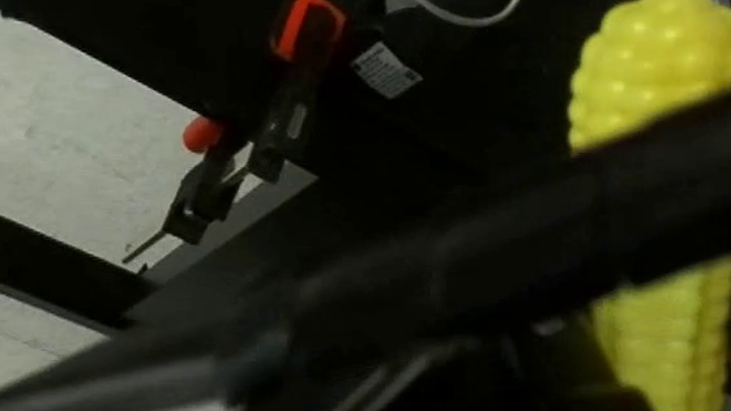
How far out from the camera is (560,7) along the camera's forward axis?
582 mm

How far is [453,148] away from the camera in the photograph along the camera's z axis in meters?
0.53

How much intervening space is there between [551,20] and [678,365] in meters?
0.46

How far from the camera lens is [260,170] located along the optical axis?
46.9 cm

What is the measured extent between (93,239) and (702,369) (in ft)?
3.79

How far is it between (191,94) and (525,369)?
38.7 centimetres

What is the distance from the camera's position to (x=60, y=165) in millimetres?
1244

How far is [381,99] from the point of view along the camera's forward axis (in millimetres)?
517

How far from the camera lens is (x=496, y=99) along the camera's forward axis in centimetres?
55.2

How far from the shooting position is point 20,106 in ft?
4.06

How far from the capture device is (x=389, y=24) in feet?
1.71

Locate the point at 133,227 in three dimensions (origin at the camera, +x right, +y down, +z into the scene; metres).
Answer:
(-0.290, 0.028, 1.266)

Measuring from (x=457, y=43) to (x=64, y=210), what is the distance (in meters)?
0.81

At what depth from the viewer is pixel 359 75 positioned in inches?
20.06

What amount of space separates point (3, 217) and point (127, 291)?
15.8cm

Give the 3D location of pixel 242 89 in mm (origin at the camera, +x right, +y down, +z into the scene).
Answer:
(-61, -59, 491)

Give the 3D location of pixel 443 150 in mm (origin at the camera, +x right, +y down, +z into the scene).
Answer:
(44, -31, 531)

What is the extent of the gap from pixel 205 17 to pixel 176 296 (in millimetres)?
532
